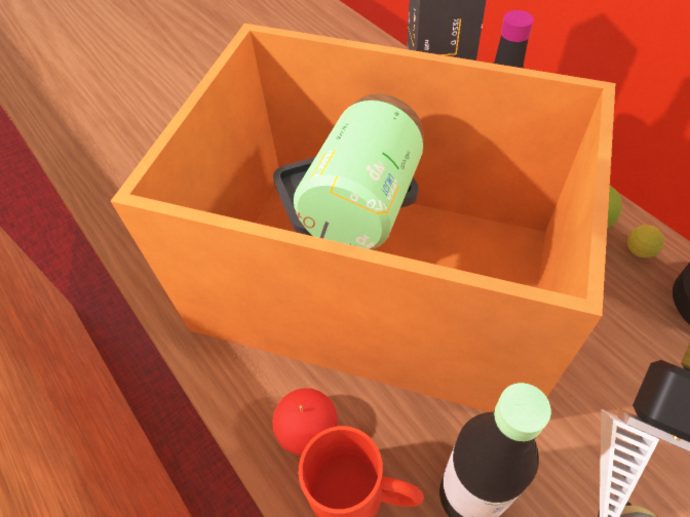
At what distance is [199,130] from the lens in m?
0.527

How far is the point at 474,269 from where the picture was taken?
647mm

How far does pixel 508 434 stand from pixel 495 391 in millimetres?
191

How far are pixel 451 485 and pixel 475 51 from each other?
504 mm

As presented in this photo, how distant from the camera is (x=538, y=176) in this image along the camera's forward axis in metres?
0.606

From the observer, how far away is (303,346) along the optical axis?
559mm

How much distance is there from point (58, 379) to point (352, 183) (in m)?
0.768

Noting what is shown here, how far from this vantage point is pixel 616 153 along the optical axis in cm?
100.1

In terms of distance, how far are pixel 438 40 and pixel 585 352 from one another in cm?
40.1

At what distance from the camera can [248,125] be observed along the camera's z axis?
2.049 feet

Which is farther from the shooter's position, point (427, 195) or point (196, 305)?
point (427, 195)

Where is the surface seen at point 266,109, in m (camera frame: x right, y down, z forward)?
(-0.094, -0.179, 0.659)

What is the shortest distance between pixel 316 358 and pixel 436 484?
0.563 ft

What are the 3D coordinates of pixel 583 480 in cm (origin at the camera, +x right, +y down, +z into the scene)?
(22.6, 21.1, 50.5)

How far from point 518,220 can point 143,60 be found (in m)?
0.671

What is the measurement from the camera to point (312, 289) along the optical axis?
1.501 ft

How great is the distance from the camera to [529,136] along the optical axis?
1.861 ft

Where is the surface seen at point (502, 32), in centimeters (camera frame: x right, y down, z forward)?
(16.4, -23.6, 55.9)

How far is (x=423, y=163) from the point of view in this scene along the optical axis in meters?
0.648
